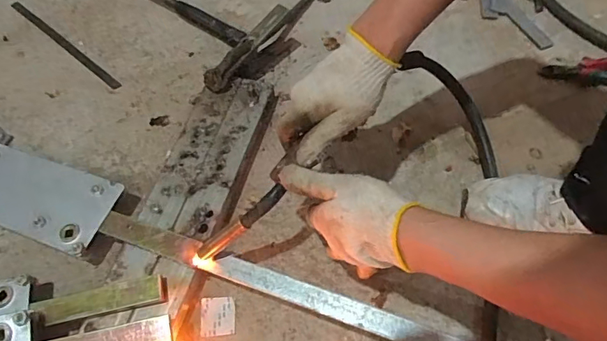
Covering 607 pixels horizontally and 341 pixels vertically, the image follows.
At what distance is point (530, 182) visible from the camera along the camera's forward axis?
537 millimetres

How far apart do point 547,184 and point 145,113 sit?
0.550 m

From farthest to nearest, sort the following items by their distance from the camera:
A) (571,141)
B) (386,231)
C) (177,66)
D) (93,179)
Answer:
(177,66) > (571,141) > (93,179) > (386,231)

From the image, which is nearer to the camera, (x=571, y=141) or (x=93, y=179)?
(x=93, y=179)

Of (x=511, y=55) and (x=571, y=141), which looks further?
(x=511, y=55)

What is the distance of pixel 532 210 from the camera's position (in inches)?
20.15

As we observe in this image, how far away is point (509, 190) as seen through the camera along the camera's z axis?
0.532 metres

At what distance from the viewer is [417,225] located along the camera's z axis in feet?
1.232

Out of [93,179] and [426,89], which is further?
[426,89]

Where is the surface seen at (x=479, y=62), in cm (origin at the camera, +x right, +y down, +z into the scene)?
(28.0, -17.2, 73.1)

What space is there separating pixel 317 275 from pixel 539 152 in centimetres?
34.9

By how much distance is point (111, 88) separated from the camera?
2.284 ft

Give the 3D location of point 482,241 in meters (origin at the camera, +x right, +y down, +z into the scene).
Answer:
(0.139, 0.055, 0.353)

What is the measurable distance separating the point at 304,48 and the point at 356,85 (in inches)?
12.72

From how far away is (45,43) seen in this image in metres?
0.745

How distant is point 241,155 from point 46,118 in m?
0.315

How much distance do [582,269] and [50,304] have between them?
0.508 m

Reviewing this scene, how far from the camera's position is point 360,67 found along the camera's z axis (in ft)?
1.478

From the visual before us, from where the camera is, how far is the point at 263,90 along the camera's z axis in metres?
0.656

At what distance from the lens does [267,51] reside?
29.05 inches

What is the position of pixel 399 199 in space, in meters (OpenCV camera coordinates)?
(0.084, 0.026, 0.399)

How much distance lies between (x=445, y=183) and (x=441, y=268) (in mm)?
270

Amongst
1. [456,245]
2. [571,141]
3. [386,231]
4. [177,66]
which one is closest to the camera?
[456,245]
